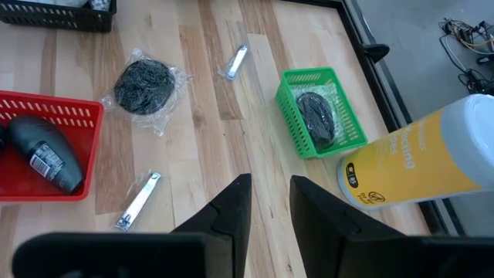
### Looking through the back of a transparency of this image, is the dark grey puck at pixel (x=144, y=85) on the left or right of the dark bottle at pixel (x=38, y=139)?
Left

### If this photo were printed and then turned round through a full circle, which side would the dark bottle at pixel (x=38, y=139) be on, left or right?
Left

### Which way should the gripper drift, left or right, to bump into the dark grey puck?
Left

